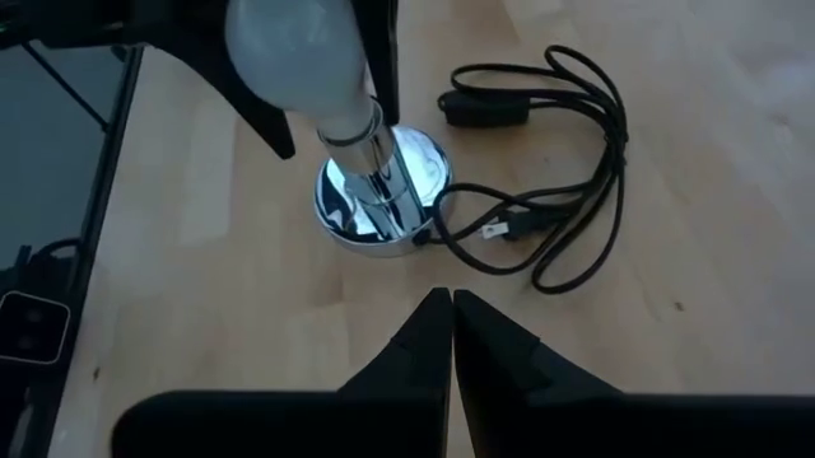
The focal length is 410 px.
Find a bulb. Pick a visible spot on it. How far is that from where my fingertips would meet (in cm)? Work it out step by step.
Where the fingertips would meet: at (448, 300), depth: about 10.9 cm
Bulb: at (293, 37), depth: about 16.4 cm
Forward = object depth - fingertip depth = 16.4 - 10.9 = 5.5 cm
Right of the fingertips: about -5.7 cm
Down from the fingertips: about -9.6 cm
Straight-line distance = sqrt(forward^2 + right^2 + down^2) = sqrt(5.5^2 + (-5.7)^2 + (-9.6)^2) = 12.4 cm
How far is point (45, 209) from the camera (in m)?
0.371
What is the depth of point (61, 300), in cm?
30.2
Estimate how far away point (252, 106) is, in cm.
19.0
